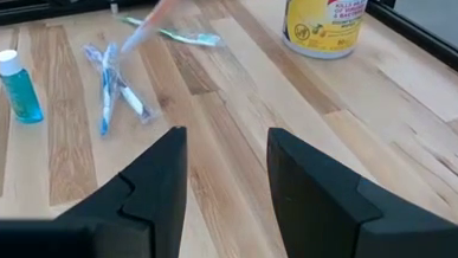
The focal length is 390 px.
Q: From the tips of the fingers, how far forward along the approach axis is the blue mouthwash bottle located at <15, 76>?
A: 296 mm
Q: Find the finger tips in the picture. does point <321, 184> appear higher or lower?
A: Lower
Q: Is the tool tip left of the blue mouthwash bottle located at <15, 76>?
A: No
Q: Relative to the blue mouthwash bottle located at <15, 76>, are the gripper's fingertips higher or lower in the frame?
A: Lower
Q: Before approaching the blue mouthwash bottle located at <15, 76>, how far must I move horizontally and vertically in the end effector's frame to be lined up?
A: Left 202 mm / down 89 mm
